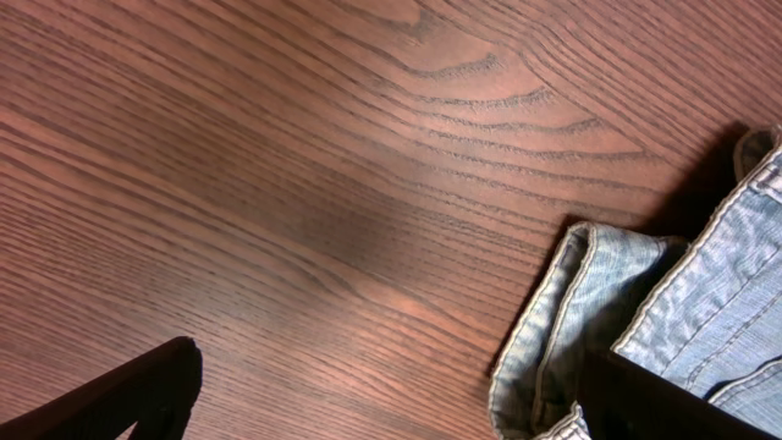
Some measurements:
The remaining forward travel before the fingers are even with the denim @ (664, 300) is 4.0in.
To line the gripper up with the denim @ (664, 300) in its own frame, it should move 5.8in right and 2.3in down.
